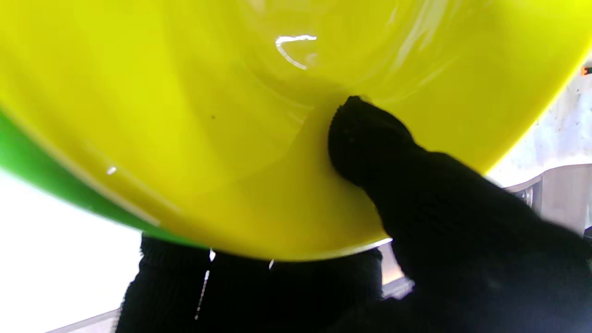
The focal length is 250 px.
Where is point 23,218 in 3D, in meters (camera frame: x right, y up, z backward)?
(-0.251, -0.050, -0.237)

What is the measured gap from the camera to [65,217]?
9.90 inches

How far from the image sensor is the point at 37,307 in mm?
255

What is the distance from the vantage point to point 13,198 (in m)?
0.231

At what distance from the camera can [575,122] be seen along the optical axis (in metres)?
0.628

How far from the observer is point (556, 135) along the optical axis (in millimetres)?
608

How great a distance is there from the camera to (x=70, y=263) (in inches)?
10.26

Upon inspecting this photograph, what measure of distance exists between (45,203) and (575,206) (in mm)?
1134

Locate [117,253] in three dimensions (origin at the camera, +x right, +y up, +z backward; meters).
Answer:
(-0.188, -0.099, -0.281)

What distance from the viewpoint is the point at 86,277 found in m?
0.270

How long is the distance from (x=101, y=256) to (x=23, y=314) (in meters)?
0.089

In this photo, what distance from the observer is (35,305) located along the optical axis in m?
0.254

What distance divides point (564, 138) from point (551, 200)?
161 millimetres

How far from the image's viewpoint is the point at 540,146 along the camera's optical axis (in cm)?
57.7

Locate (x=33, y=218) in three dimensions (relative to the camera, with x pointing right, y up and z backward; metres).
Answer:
(-0.244, -0.051, -0.240)
